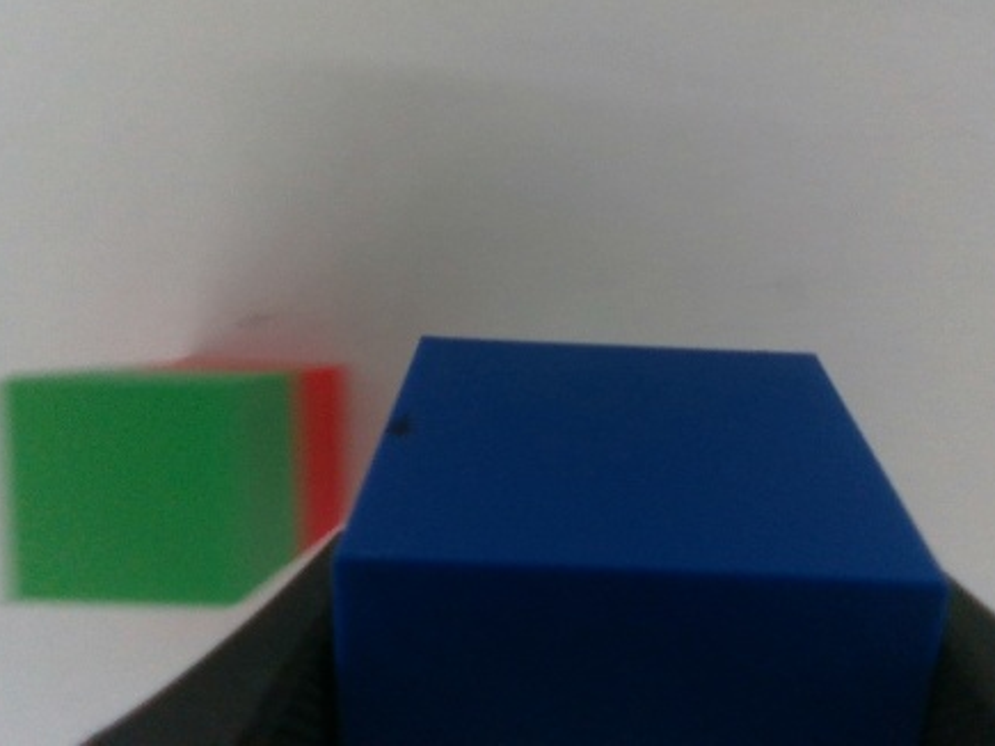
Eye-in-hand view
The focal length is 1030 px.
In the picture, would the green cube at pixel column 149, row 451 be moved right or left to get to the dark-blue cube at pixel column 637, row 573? Right.
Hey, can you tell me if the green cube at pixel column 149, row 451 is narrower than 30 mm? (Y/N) N.
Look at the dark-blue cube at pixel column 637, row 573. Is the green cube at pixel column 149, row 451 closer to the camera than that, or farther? Farther.
